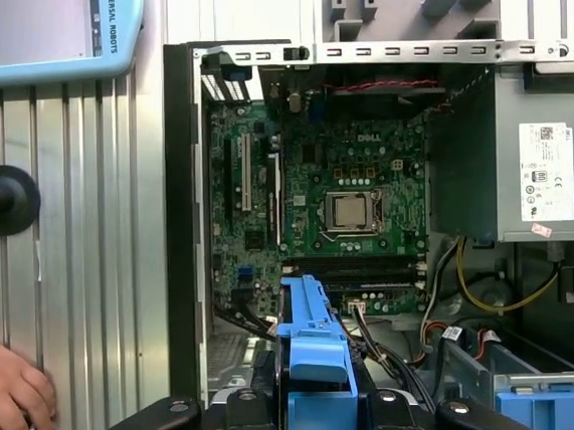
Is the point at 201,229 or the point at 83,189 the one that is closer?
the point at 201,229

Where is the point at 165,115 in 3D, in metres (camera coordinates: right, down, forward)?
(-0.091, -0.075, 0.295)

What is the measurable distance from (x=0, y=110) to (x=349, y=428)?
53.6cm

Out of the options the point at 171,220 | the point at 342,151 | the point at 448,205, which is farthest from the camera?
the point at 342,151

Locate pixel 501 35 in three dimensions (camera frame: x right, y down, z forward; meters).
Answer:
(0.236, -0.198, 0.433)

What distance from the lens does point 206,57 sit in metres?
0.306

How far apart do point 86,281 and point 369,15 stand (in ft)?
1.488

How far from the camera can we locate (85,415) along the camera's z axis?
0.473 meters

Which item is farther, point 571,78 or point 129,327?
point 129,327

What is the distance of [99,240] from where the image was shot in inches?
18.46

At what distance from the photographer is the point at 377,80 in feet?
1.012

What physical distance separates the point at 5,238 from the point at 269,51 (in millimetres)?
401

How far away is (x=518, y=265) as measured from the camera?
18.04 inches

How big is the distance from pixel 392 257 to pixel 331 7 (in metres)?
0.296

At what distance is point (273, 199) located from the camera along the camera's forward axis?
15.03 inches

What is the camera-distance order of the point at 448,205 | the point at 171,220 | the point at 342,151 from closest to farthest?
the point at 171,220, the point at 448,205, the point at 342,151

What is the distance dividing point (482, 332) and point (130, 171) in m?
0.427

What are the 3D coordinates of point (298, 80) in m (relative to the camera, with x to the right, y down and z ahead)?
(0.010, -0.123, 0.362)

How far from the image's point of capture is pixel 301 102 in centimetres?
43.9

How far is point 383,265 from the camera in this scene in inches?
17.68

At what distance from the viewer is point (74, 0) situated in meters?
0.435

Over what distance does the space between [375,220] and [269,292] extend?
0.144 meters

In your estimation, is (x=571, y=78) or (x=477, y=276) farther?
(x=477, y=276)
